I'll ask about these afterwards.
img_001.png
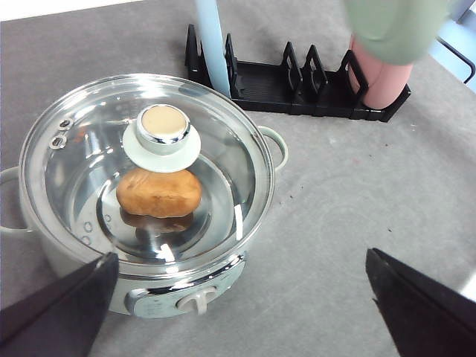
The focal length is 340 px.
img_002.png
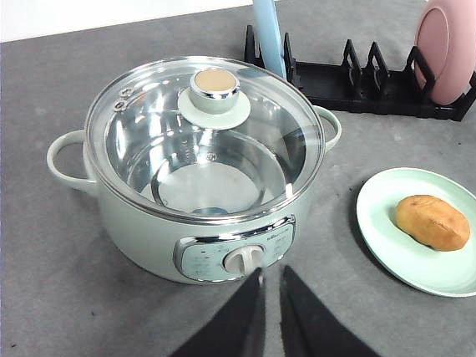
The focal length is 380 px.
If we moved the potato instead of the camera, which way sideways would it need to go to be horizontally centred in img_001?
Right.

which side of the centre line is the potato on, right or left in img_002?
Right.

